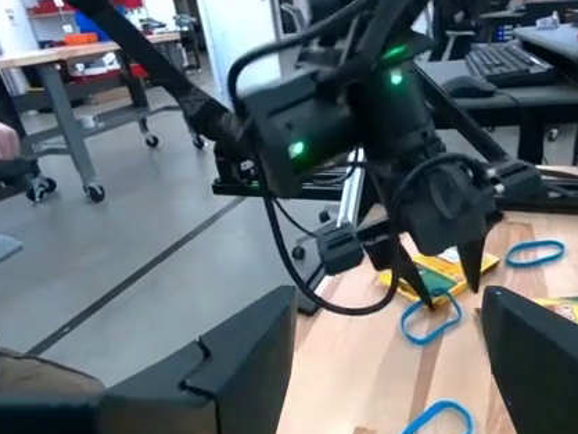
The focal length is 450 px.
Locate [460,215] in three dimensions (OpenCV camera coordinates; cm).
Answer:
(11.2, -0.1, 28.1)

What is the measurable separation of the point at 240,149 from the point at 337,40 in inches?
18.52

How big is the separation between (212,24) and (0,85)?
171.1cm

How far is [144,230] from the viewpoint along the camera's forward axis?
275.5cm

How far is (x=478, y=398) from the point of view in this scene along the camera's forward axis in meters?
0.315

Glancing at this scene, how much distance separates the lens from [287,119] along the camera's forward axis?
28.8 cm

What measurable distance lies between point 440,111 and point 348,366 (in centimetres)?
34.7

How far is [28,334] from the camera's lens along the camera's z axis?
6.449 feet

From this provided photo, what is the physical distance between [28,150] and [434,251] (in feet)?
11.891

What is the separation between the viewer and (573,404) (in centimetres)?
6.4

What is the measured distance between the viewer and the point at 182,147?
4308 millimetres

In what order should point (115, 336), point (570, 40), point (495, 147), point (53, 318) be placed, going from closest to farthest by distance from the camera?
point (495, 147) < point (570, 40) < point (115, 336) < point (53, 318)

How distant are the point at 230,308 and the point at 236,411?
1.883 meters

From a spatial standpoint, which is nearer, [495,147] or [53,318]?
[495,147]

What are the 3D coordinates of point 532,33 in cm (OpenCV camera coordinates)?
(62.9, -47.4, 109.6)

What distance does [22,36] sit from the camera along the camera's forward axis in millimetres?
5337

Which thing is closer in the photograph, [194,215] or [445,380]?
[445,380]

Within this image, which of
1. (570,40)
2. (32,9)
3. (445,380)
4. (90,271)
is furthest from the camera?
(32,9)

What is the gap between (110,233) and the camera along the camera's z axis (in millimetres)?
2783

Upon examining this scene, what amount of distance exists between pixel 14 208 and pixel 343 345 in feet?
11.833

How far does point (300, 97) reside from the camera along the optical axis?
29.2cm

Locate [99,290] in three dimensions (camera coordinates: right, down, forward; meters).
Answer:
(-0.870, 0.342, 2.202)

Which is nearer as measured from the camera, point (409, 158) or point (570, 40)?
point (409, 158)
